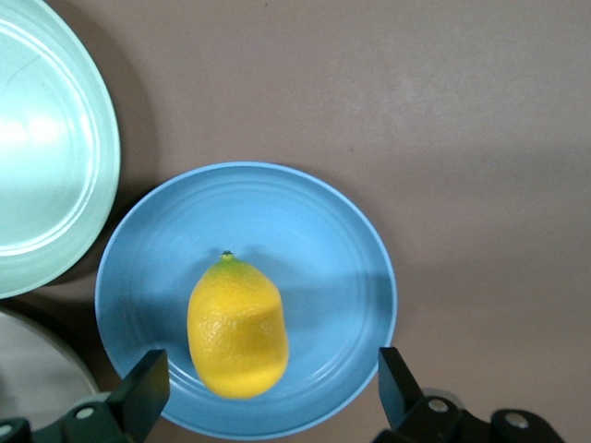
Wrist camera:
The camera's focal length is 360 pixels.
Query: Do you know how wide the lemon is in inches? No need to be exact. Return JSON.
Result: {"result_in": 2}
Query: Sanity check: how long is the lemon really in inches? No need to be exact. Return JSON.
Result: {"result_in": 3}
